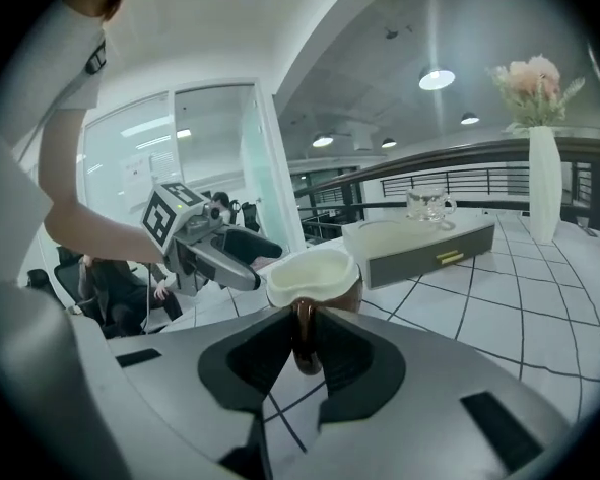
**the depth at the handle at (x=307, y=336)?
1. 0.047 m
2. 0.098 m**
2

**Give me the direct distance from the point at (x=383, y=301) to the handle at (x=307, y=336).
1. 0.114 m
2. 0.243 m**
1

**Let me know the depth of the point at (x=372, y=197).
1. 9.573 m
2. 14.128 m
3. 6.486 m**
3

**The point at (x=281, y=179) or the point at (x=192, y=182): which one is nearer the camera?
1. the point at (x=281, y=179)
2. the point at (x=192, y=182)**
1

